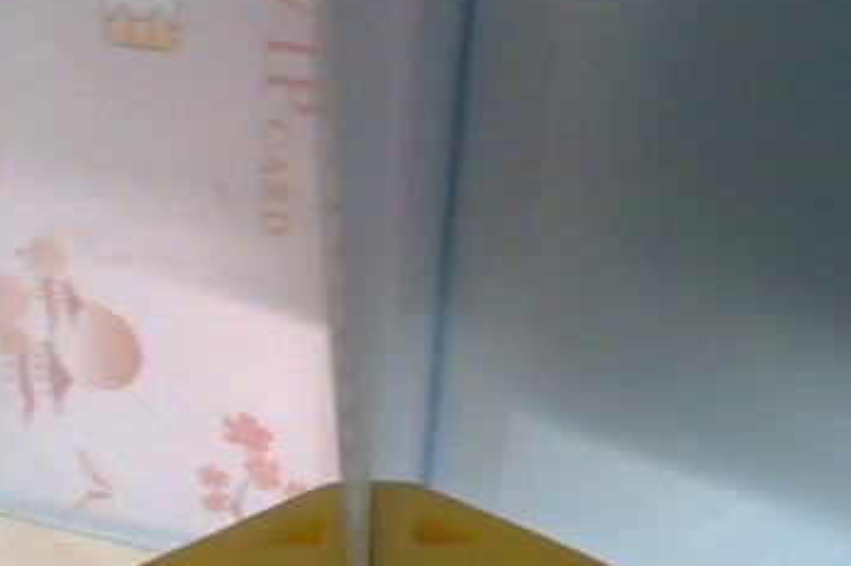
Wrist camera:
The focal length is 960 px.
Prompt: Report the depth value at the pale VIP credit card seen at (118, 37). Use millimeters.
Response: Approximately 111 mm

Prompt: does the tool need to go right to center on the pale VIP credit card seen at (118, 37)
Response: No

Prompt: Needed: the hand-frame displacement taking the fingertips to the teal bifold card holder seen at (654, 193). Use millimeters.
Response: Right by 31 mm, up by 24 mm, forward by 26 mm

Prompt: In the eye-in-hand camera, how far vertically is the pale VIP credit card seen at (118, 37) from the gripper's approach line in millimeters?
Response: Up by 38 mm

